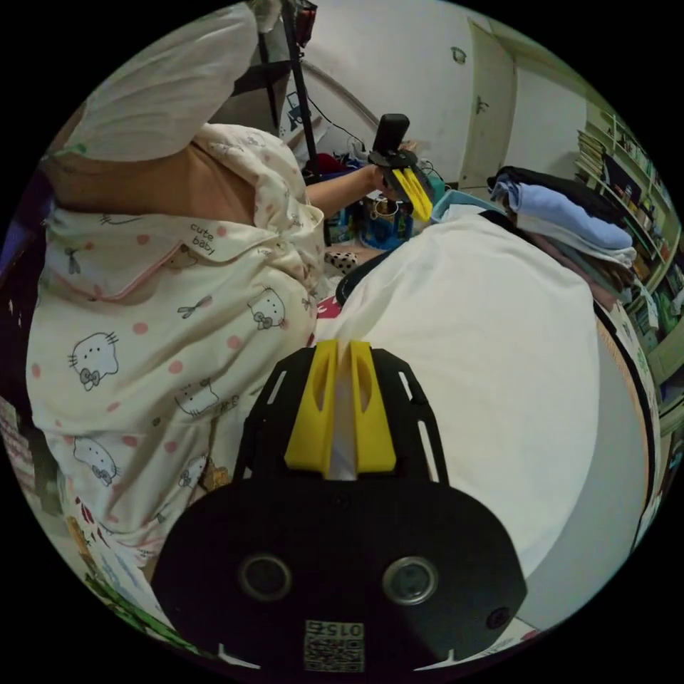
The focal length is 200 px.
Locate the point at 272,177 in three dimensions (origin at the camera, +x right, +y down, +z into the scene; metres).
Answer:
(-0.108, -0.280, 0.253)

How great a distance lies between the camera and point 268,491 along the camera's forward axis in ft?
0.153

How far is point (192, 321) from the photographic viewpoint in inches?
7.75

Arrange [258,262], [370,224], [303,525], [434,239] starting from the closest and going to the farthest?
[303,525]
[258,262]
[434,239]
[370,224]

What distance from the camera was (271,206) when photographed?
28.0cm

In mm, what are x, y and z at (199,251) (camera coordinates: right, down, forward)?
(-178, -123, 205)

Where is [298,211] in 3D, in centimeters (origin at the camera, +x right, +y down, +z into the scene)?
(-7.8, -27.3, 34.9)

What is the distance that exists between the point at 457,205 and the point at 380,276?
1.612 metres

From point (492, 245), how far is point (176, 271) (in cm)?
62.1

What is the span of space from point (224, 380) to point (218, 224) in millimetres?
217

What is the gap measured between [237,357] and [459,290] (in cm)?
37.0

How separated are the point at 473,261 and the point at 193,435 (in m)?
0.579

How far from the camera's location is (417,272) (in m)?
0.336

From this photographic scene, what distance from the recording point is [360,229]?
4.905 ft

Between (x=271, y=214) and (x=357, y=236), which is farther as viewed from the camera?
(x=357, y=236)

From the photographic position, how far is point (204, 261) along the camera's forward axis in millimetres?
219

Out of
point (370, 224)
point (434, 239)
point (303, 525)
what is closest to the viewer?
point (303, 525)

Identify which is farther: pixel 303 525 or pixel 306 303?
pixel 306 303

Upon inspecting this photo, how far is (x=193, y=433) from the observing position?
8.55 inches

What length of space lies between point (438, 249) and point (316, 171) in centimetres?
99.6

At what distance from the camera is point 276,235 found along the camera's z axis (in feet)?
0.981

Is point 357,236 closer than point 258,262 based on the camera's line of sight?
No

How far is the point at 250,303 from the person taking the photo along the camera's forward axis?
0.844 ft
